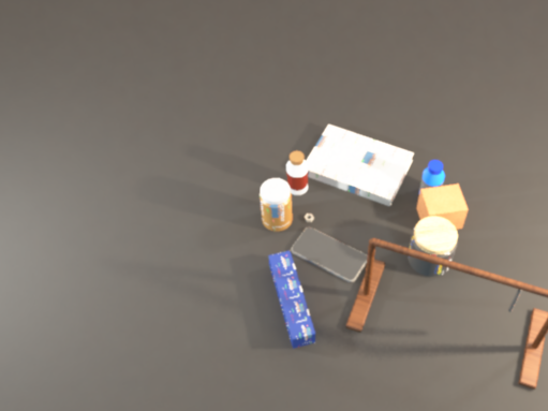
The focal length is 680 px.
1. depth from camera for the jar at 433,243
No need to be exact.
127 cm
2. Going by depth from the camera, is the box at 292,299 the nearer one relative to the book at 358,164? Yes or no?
Yes
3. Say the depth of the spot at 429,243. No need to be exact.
127 cm
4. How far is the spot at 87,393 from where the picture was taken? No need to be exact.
124 cm
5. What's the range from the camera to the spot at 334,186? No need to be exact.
149 cm
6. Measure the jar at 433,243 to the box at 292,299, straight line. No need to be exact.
29 cm
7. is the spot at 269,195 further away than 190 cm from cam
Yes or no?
No
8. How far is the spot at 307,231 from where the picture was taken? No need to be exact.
141 cm
